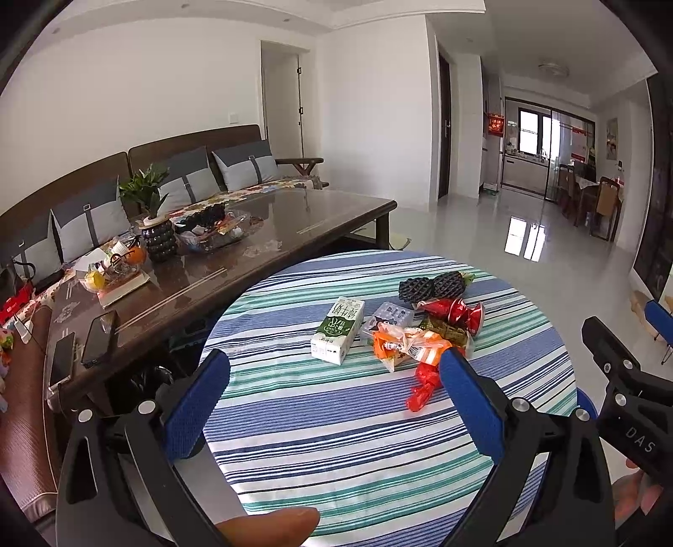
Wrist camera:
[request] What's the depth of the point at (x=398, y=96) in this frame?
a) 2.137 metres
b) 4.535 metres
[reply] a) 2.137 metres
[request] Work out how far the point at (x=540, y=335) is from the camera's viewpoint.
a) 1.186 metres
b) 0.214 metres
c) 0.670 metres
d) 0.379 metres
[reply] d) 0.379 metres
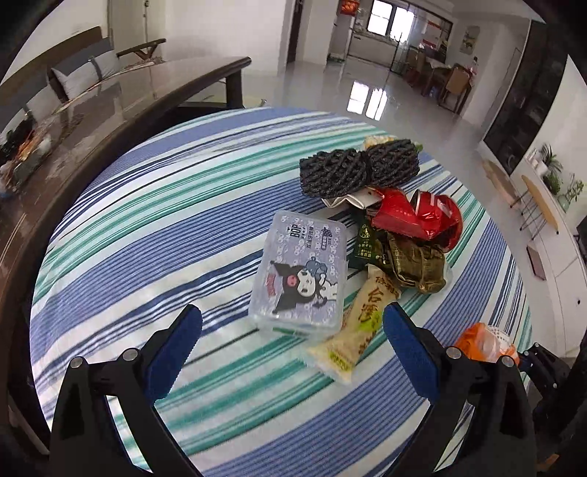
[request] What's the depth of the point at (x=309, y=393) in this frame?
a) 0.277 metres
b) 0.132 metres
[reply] b) 0.132 metres
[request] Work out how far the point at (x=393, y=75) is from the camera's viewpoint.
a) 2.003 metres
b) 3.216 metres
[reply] b) 3.216 metres
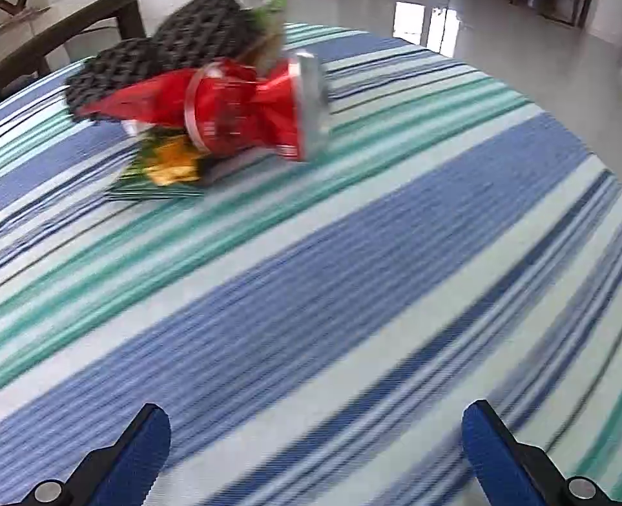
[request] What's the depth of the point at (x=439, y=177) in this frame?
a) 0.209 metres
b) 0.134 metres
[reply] a) 0.209 metres
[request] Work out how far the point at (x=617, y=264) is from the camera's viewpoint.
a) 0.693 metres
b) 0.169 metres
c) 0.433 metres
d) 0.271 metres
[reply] b) 0.169 metres
